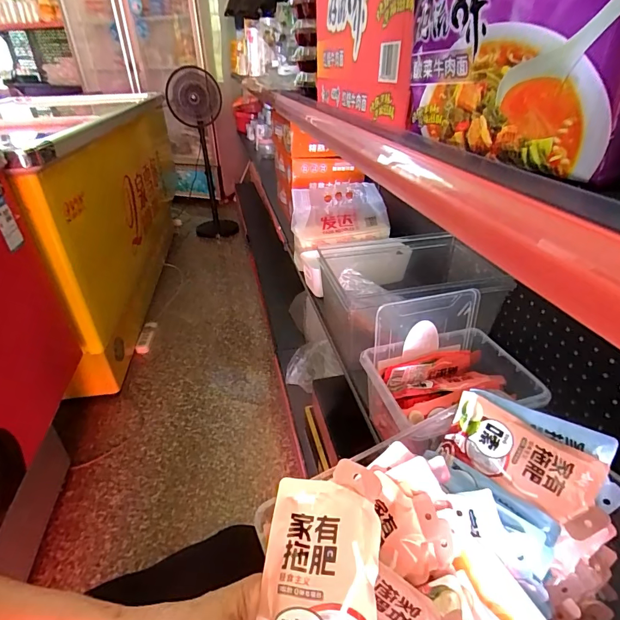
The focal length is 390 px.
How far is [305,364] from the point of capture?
3.713 ft

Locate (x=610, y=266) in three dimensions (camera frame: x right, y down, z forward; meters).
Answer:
(0.128, -0.018, 0.166)

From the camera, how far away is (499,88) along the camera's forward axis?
0.849ft

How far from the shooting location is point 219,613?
0.705 feet

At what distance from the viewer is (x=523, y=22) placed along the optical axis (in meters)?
0.232

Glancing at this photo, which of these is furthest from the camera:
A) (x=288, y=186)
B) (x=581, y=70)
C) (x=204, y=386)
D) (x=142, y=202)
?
(x=142, y=202)

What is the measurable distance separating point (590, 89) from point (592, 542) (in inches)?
14.80

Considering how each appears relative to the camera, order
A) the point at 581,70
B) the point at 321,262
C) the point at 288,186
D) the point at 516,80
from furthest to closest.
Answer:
the point at 288,186
the point at 321,262
the point at 516,80
the point at 581,70

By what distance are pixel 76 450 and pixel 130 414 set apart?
0.603ft

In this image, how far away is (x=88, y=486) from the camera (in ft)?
3.659

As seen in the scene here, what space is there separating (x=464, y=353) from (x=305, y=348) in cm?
66.1

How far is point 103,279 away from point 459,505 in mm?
1536

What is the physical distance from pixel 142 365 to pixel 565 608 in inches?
59.40

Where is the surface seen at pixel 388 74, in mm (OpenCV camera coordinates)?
(88, -263, 436)

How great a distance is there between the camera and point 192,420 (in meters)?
1.302

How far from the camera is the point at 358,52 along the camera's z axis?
527 mm

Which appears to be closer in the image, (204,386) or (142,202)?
(204,386)

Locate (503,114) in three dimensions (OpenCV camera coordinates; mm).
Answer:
(130, -131, 262)

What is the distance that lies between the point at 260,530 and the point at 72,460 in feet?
3.794

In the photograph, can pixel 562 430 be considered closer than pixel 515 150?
No

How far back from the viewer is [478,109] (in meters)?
0.280

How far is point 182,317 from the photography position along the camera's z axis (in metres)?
1.896
